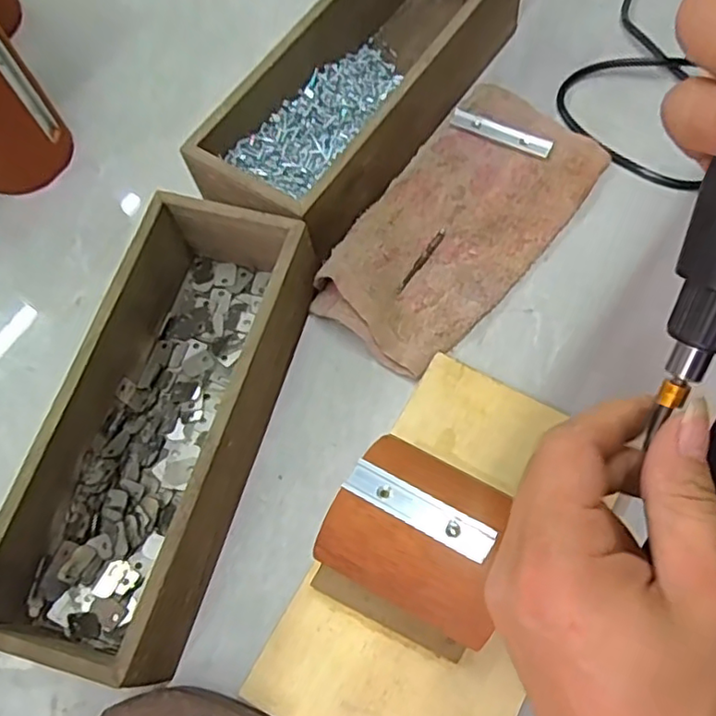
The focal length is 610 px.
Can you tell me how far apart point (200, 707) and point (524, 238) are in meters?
0.369

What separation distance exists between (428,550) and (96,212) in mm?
379

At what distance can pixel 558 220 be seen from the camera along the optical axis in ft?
1.483

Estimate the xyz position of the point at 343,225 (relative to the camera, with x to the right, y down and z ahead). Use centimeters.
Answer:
(-0.8, -8.9, 45.2)

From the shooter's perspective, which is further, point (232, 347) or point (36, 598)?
point (232, 347)

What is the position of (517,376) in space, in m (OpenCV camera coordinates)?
(0.110, 0.014, 0.404)

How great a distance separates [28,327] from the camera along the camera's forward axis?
0.461m

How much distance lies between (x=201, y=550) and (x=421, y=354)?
0.185 metres

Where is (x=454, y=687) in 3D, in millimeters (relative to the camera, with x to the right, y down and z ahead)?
(55, 186, 313)

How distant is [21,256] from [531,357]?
0.381 meters

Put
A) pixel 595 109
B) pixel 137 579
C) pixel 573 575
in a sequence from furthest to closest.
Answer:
pixel 595 109, pixel 137 579, pixel 573 575

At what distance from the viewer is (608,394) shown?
390mm

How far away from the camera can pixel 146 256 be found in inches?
16.70

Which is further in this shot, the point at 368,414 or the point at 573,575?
the point at 368,414

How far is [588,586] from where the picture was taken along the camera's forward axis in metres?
0.156

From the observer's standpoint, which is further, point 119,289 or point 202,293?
point 202,293

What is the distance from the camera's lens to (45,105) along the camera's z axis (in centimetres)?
50.5

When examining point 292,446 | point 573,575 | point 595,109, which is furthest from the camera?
point 595,109

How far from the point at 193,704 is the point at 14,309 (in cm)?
31.2

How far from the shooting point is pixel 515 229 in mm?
453

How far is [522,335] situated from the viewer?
0.417 metres

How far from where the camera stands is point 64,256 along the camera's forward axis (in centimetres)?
48.7

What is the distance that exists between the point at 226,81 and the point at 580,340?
1.176 feet
